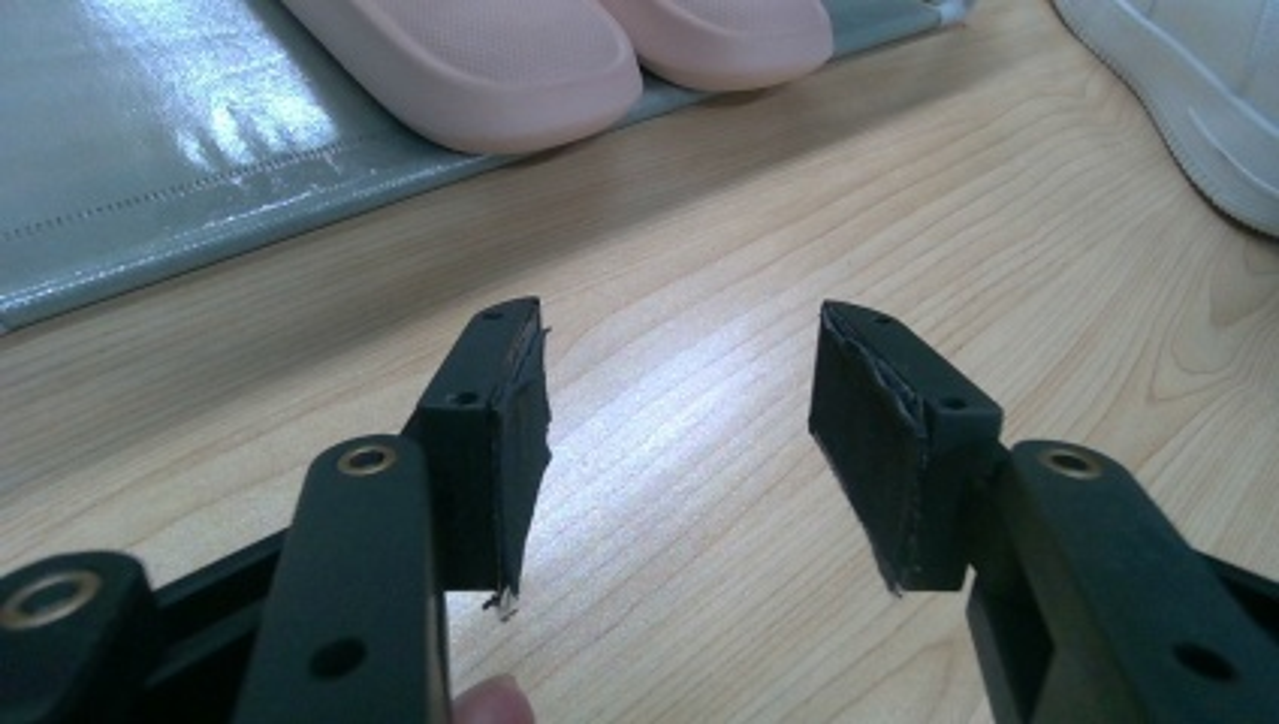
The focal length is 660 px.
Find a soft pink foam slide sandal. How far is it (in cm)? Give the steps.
Pixel: (505, 76)
Edge pixels: (354, 76), (637, 76)
Size in the image = 637 - 354 = 283 px
Actual size ≈ 9.3 cm
Distance from the camera = focal length · actual size / size in the image = 660 · 9.3 / 283 = 21.7 cm
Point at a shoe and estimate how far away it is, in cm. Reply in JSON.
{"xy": [1186, 49], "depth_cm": 35.3}
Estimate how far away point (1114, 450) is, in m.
0.223
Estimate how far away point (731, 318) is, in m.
0.216
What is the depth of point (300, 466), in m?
0.158
